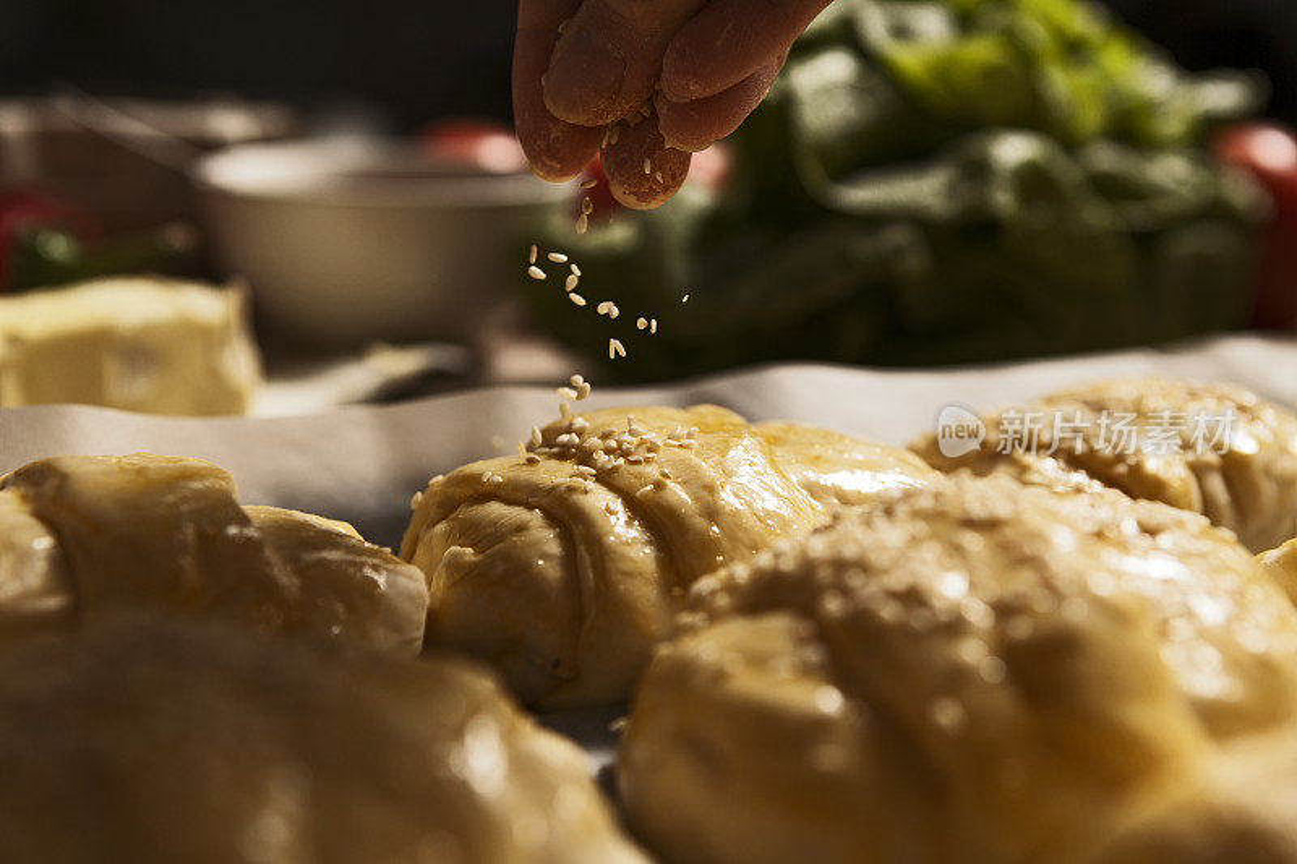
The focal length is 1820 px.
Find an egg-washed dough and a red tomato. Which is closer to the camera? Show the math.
Egg-washed dough: pixel (620, 537), depth: about 31.7 cm
Red tomato: pixel (475, 145), depth: about 72.4 cm
Comparison: 31.7 < 72.4
Closer to the camera: egg-washed dough
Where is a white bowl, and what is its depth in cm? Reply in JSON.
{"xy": [367, 237], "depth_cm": 53.3}
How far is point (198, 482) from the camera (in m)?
0.31
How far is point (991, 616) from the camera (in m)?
0.26
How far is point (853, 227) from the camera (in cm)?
53.7
